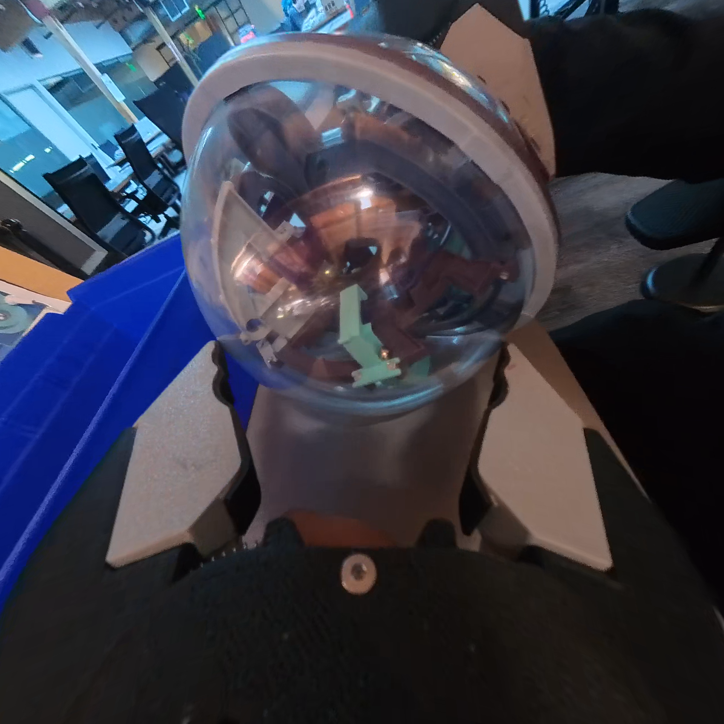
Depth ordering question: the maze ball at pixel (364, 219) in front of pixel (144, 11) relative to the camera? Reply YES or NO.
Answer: YES
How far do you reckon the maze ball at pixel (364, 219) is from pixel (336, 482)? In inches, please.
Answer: My estimate is 5.9 in.
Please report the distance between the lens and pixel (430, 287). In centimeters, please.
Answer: Roughly 9.8 cm from the viewpoint.
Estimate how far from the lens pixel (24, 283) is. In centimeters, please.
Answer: That's 33.8 cm.
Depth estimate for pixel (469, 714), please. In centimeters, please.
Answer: Pixel (469, 714) sits about 3.7 cm away.
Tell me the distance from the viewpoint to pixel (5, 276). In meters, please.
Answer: It's 0.331 m away.
